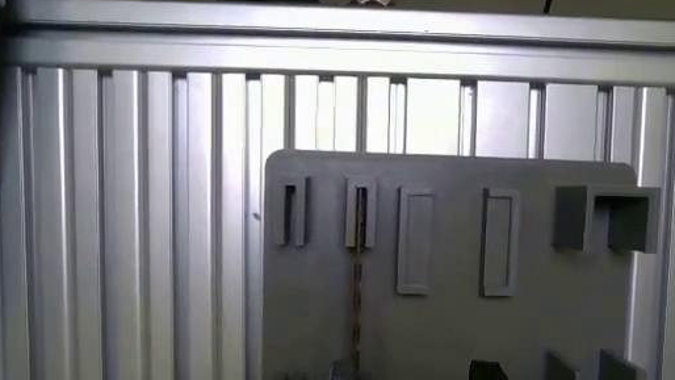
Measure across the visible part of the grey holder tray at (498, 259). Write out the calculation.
Real size: about 20.6 cm
Edge pixels: (263, 327), (624, 340)
Size in the image = sqrt((624 - 263)^2 + (340 - 327)^2) = 361 px
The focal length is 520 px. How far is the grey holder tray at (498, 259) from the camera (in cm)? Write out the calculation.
Depth = focal length * real size / size in the image = 520 * 20.6 / 361 = 29.7 cm
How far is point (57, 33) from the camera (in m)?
0.276
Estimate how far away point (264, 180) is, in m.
0.287
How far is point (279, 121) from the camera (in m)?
0.285
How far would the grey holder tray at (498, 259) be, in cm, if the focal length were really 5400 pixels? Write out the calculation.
Depth = focal length * real size / size in the image = 5400 * 20.6 / 361 = 308.1 cm
